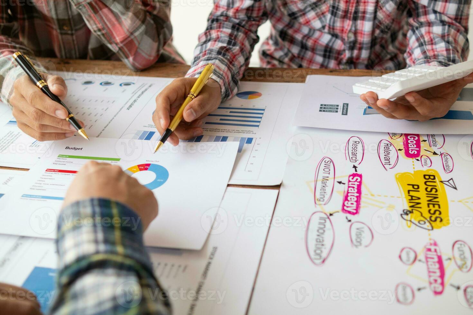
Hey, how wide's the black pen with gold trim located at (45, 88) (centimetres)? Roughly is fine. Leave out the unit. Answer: 1
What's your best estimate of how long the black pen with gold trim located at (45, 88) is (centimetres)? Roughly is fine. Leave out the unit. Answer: 15
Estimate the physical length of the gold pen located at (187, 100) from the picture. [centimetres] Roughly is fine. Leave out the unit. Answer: 14
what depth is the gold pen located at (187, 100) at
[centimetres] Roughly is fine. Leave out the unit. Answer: 69
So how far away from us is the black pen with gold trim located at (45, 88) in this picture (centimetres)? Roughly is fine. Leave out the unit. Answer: 70
